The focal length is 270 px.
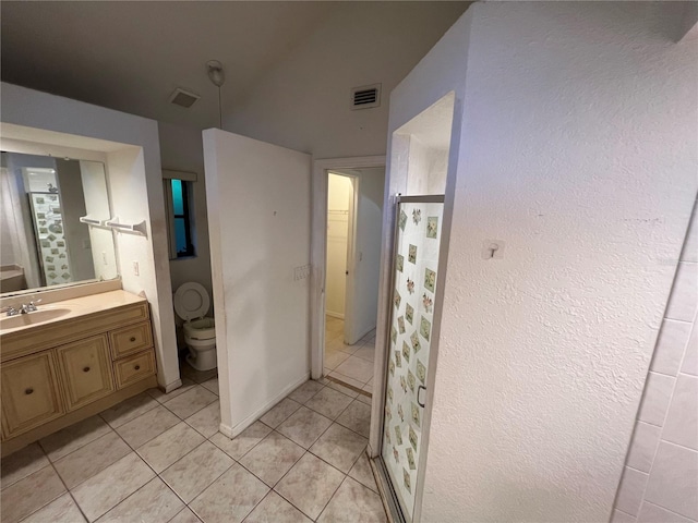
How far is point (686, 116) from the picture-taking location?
0.63 m

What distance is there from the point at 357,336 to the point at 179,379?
6.28ft

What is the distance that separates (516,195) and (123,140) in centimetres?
243

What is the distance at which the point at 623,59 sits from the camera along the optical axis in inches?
25.9

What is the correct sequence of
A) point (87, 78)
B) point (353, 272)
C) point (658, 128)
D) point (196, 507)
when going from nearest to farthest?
point (658, 128) < point (196, 507) < point (87, 78) < point (353, 272)

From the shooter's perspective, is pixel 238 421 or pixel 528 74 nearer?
pixel 528 74

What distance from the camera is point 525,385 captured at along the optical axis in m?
0.83

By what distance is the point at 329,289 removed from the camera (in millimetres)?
4074

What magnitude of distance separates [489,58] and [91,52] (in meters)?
2.44

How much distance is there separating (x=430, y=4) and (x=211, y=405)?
328 centimetres

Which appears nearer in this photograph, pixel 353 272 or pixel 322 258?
pixel 322 258

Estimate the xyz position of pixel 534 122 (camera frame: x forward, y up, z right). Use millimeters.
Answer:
(740, 385, 515)

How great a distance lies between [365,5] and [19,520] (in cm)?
360

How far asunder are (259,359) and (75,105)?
203 cm

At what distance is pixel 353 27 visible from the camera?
6.25 feet

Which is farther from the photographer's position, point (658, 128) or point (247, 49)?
point (247, 49)

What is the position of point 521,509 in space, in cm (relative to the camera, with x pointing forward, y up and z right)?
(91, -85, 59)

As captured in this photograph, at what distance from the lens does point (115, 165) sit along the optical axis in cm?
218

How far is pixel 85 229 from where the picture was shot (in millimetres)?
2244

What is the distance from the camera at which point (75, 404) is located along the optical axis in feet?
6.35

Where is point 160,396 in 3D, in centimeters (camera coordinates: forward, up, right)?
(230, -116, -162)

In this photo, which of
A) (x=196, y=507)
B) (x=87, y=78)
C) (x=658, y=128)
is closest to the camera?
(x=658, y=128)

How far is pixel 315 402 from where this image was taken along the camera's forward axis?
91.7 inches
